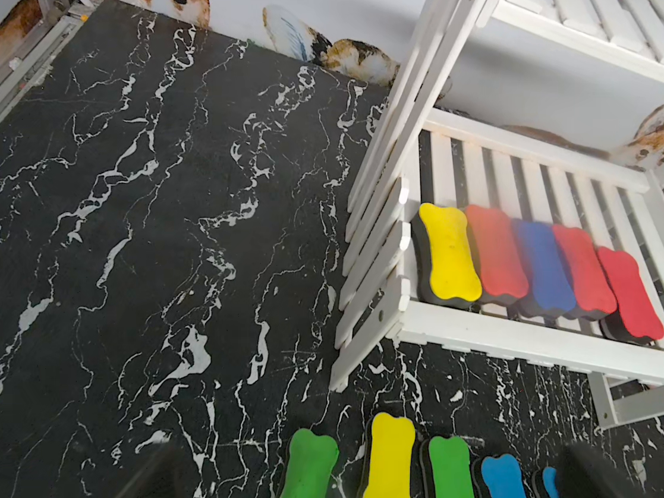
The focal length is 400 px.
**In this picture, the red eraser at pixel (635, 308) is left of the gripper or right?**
Right

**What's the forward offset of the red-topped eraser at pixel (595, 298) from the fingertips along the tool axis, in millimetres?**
About 176 mm

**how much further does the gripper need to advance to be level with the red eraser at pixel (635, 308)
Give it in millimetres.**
About 178 mm

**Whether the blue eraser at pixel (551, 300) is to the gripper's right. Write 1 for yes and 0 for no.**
1

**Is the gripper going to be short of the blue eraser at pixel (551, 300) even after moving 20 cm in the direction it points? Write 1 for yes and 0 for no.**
0

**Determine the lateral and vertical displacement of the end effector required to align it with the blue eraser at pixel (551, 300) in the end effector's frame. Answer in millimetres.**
124 mm to the right, then 71 mm down

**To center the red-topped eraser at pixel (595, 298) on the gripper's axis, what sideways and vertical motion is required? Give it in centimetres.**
16.2 cm to the right, then 7.7 cm down

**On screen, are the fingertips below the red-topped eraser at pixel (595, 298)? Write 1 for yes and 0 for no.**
1

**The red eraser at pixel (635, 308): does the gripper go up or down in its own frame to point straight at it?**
Down

